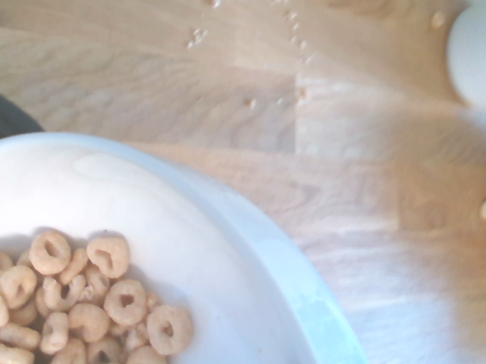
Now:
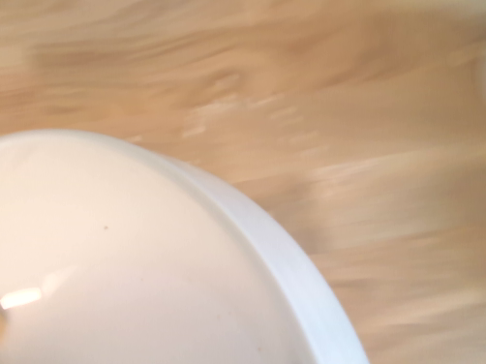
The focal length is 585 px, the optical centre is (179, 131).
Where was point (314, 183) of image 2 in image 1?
[295, 89]
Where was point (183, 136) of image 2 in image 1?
[202, 4]
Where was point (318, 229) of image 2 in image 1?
[289, 131]
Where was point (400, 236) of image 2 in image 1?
[346, 157]
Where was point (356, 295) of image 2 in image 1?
[303, 196]
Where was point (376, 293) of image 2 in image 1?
[317, 199]
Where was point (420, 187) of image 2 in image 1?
[371, 121]
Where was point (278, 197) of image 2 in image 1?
[265, 90]
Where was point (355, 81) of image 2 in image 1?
[348, 12]
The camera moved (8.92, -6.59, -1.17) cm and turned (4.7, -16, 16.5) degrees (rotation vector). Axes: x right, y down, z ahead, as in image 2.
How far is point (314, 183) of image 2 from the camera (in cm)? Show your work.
Same point in image 1: (295, 89)
Lens distortion: small
Without the rotation = (295, 89) rotated by (-4.7, 16, -16.5) degrees = (464, 76)
Disparity in x = 464 - 314 = 150 px
Pixels from centre = 464 - 179 = 285 px
Depth = (focal length * move right - pixels from centre * move ahead) / disparity = (585 * 8.92 - 285 * (-1.17)) / 150 = (5218.2 - (-333.45)) / 150 = 5551.65 / 150 = 37.0 cm
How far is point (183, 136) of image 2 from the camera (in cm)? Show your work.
Same point in image 1: (202, 4)
Lens distortion: small
Without the rotation = (202, 4) rotated by (-4.7, 16, -16.5) degrees = (336, 24)
Disparity in x = 336 - 183 = 153 px
Pixels from centre = 336 - 179 = 157 px
Depth = (focal length * move right - pixels from centre * move ahead) / disparity = (585 * 8.92 - 157 * (-1.17)) / 153 = (5218.2 - (-183.69)) / 153 = 5401.89 / 153 = 35.3 cm
